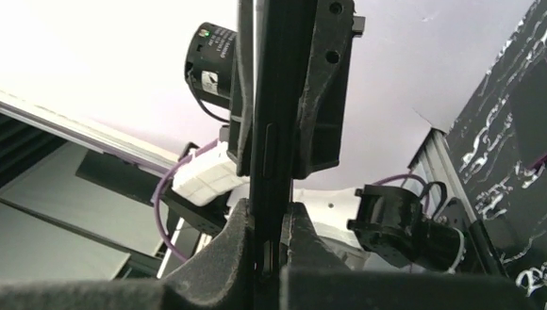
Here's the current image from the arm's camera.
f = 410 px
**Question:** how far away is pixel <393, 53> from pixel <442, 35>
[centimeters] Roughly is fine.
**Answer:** 8 centimeters

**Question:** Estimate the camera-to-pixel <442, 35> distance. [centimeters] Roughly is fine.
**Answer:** 68 centimeters

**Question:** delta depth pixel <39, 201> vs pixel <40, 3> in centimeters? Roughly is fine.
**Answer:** 256 centimeters

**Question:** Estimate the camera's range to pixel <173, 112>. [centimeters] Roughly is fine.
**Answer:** 84 centimeters

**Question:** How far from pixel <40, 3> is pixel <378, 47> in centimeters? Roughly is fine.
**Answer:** 63 centimeters

